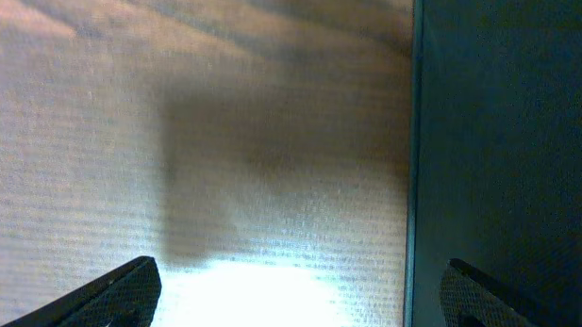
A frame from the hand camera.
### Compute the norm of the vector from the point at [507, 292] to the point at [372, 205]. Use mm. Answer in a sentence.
A string stretched from the point at [507, 292] to the point at [372, 205] would measure 75 mm.

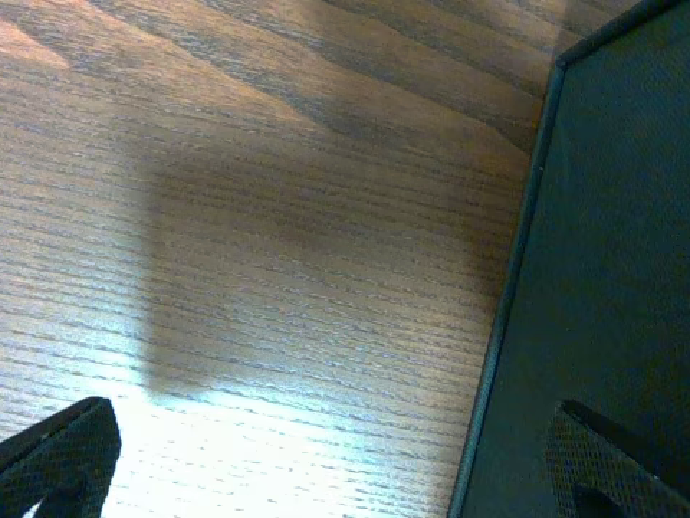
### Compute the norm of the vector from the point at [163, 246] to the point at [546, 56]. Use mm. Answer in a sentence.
A string stretched from the point at [163, 246] to the point at [546, 56] would measure 135 mm.

